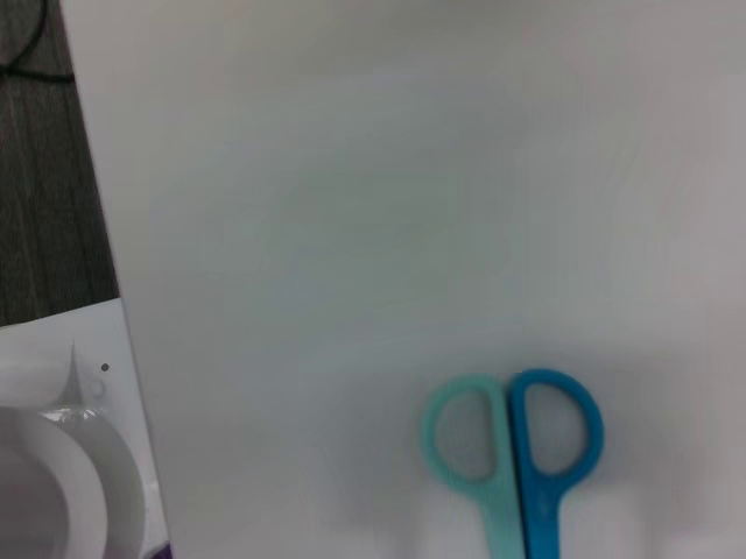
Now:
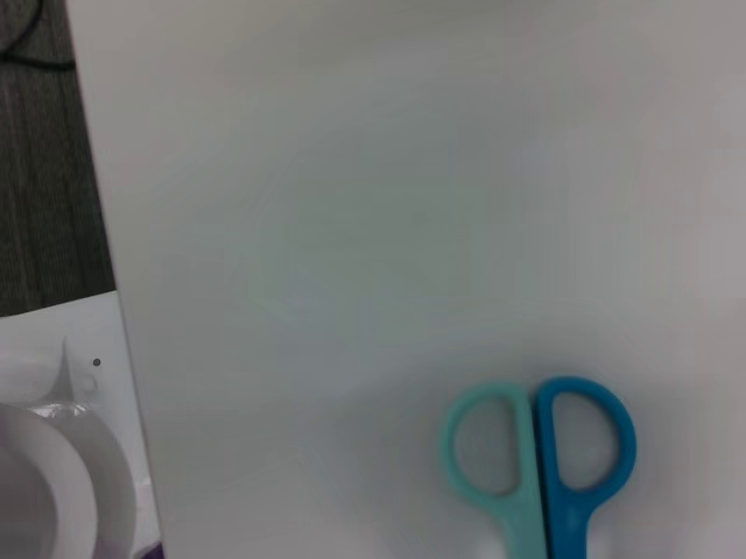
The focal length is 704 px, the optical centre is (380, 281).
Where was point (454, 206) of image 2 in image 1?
[431, 213]
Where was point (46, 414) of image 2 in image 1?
[56, 418]
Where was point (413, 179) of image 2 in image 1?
[393, 188]
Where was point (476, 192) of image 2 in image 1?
[452, 199]
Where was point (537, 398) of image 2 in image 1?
[511, 390]
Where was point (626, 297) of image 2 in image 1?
[593, 294]
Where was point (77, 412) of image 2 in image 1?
[87, 417]
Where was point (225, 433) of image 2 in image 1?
[222, 428]
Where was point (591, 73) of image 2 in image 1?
[558, 86]
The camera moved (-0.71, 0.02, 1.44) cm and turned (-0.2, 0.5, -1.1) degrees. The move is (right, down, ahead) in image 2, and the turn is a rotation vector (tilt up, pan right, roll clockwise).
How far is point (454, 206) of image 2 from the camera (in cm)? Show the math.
Match in image 1: (431, 213)
Lens distortion: small
Corrected for the turn = (431, 213) rotated by (0.2, -0.5, 1.1) degrees = (426, 211)
Shift in x = 426 − 454 = -28 px
Pixels from centre = 426 − 380 = 46 px
Depth = (focal length × move right − pixels from centre × move ahead) / shift = (704 × (-0.71) − 46 × 1.44) / (-28) = (-499.84 − 66.24) / (-28) = -566.08 / (-28) = 20.2 cm
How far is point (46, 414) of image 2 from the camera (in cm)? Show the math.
Match in image 1: (56, 418)
Lens distortion: small
Corrected for the turn = (56, 418) rotated by (0.2, -0.5, 1.1) degrees = (46, 410)
Shift in y = 410 − 414 = -4 px, too small to triangulate
Depth by eye ≈ 69.2 cm
